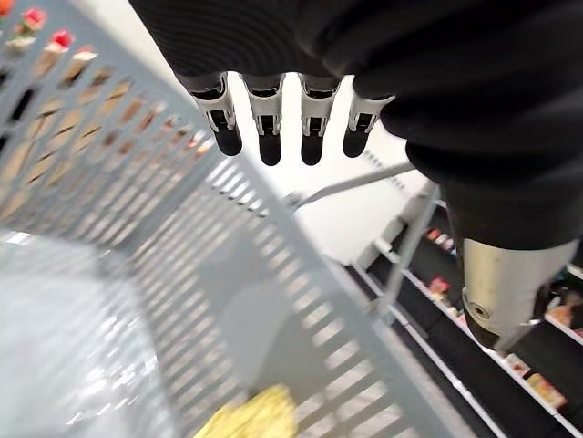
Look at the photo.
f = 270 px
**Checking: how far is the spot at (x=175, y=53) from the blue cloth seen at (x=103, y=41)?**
I can't answer that: there isn't a blue cloth in the photo.

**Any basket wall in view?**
Yes.

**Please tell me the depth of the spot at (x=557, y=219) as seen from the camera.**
In camera coordinates, the spot at (x=557, y=219) has a depth of 3.3 inches.

